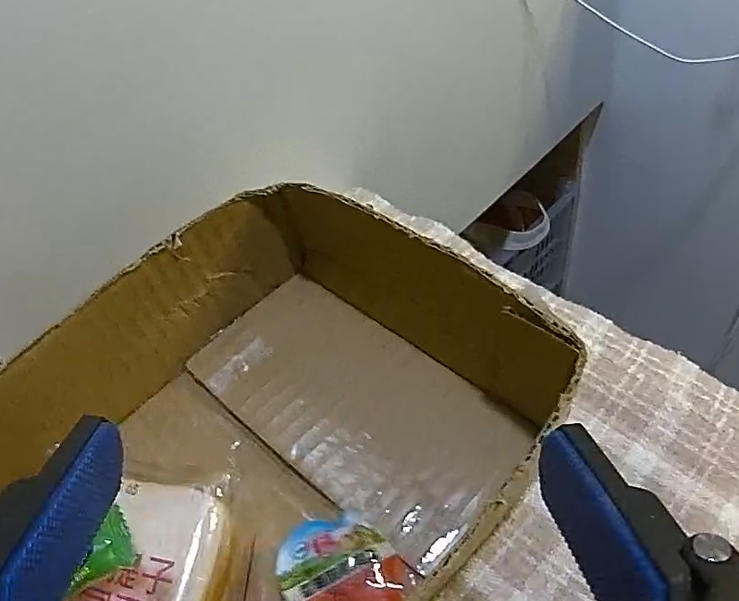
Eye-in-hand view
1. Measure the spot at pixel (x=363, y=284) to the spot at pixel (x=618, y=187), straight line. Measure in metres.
0.532 m
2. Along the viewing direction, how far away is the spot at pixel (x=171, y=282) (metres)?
0.246 m
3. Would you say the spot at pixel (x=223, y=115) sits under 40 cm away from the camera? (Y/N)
Y
